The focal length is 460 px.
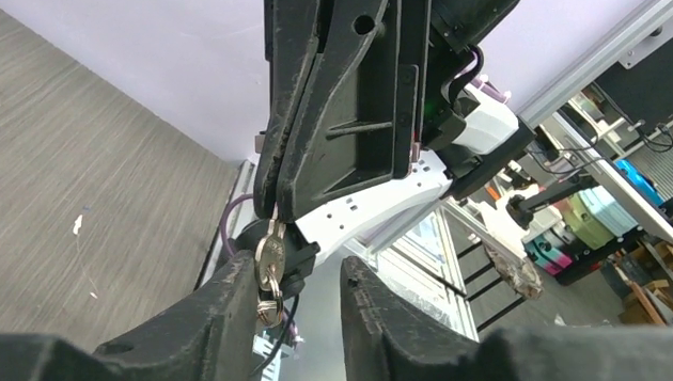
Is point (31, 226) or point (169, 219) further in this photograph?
point (169, 219)

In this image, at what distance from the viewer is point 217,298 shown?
10.0 centimetres

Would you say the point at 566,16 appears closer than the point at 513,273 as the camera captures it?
Yes

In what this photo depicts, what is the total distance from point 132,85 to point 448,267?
795 mm

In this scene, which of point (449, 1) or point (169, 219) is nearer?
point (449, 1)

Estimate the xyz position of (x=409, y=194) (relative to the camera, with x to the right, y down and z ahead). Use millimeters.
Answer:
(83, 5, 539)

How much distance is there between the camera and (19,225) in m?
0.445

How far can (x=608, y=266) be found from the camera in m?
4.747

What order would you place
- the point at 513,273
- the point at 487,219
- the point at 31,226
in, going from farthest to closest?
1. the point at 513,273
2. the point at 487,219
3. the point at 31,226

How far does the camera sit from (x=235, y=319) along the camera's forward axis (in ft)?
0.289

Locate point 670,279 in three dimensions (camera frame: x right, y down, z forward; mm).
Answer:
(2900, 778, 4170)

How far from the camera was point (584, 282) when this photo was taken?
467.7 cm

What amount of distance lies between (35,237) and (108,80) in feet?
1.108

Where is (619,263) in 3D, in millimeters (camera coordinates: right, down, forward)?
(2663, 693, 4506)

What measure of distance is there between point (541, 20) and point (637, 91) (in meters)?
0.264

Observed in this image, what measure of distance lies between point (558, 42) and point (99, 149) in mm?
656

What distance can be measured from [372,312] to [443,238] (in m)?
1.159

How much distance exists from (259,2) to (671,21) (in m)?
0.624

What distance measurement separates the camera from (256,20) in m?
0.670

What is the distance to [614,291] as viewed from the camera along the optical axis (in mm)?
4920

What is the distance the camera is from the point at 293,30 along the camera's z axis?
0.178 m

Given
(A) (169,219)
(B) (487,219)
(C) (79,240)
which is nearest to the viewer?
(C) (79,240)

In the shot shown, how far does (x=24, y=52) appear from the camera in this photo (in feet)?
2.007
